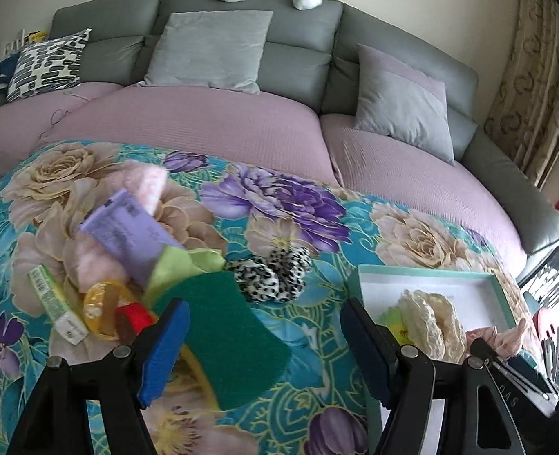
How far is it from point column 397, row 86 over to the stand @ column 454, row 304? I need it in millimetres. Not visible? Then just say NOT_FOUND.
NOT_FOUND
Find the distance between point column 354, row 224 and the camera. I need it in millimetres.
347
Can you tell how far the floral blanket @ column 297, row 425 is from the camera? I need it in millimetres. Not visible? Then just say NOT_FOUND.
154
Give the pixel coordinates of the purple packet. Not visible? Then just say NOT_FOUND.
column 130, row 233
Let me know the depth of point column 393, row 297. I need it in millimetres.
262
